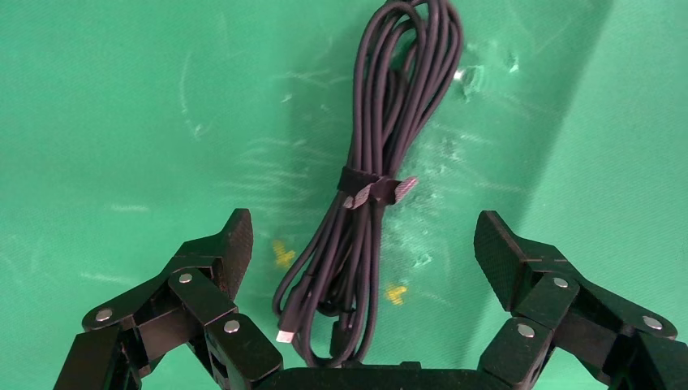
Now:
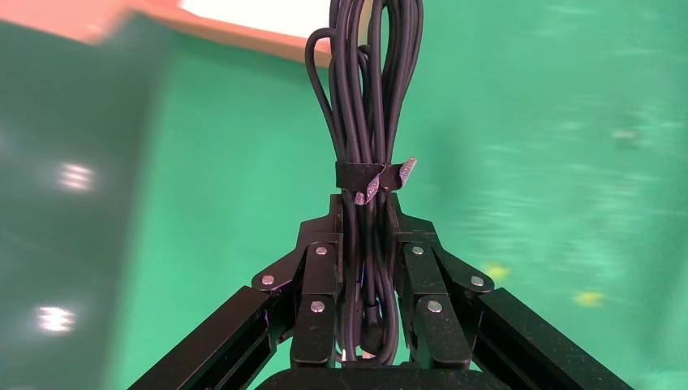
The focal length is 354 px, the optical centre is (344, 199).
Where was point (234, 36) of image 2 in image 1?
out of view
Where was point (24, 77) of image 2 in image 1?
out of view
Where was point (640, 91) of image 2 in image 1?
[473, 41]
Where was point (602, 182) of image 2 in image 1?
[420, 157]
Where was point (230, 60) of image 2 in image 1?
out of view
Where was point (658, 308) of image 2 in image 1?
[464, 316]
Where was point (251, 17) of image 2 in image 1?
out of view
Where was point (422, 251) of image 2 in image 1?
on the gripper
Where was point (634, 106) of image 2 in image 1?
[464, 60]
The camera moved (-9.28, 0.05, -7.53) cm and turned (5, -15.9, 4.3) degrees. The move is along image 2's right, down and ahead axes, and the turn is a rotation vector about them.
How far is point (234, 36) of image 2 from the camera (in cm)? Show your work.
In image 1: out of view, so can't triangulate
Estimated depth ≈ 30.4 cm
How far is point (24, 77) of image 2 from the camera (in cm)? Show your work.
In image 1: out of view, so can't triangulate
Estimated depth ≈ 38.2 cm
